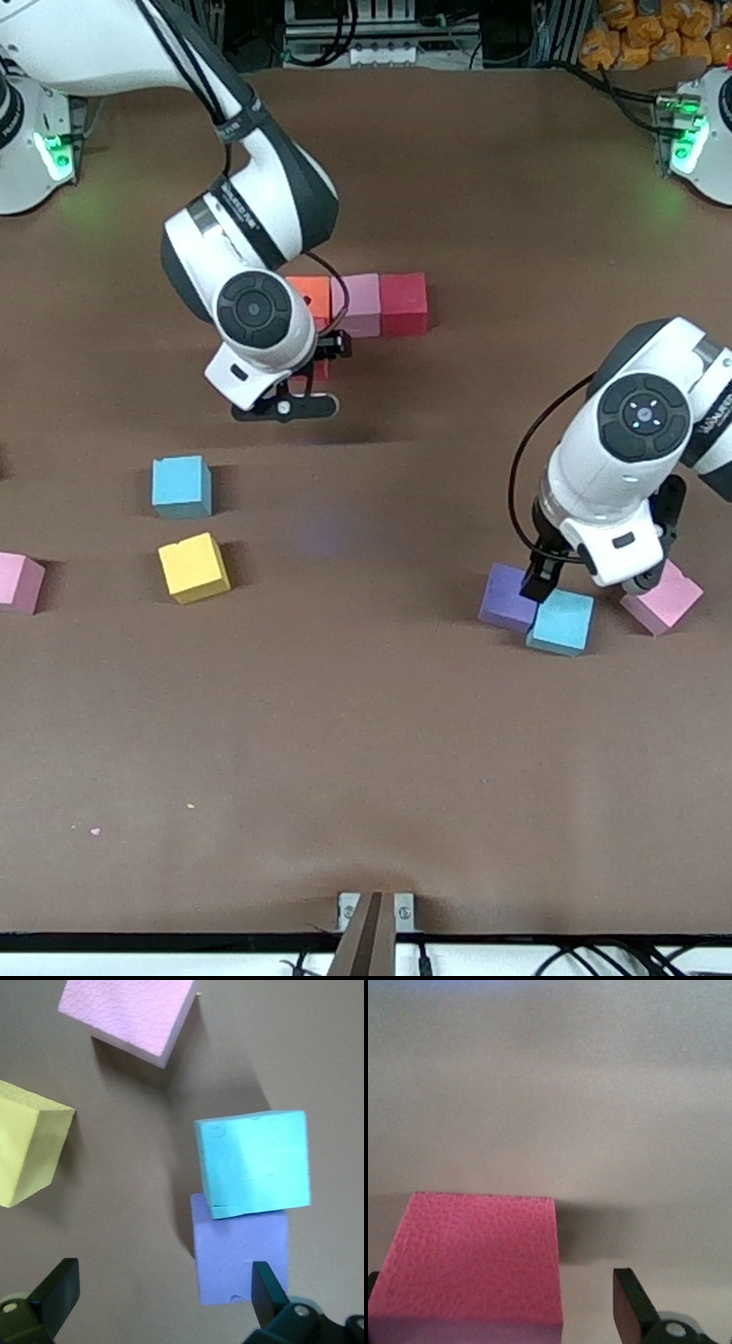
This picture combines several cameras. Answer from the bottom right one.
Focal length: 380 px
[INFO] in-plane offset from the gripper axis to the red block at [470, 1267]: Left by 0.9 cm; up by 2.0 cm
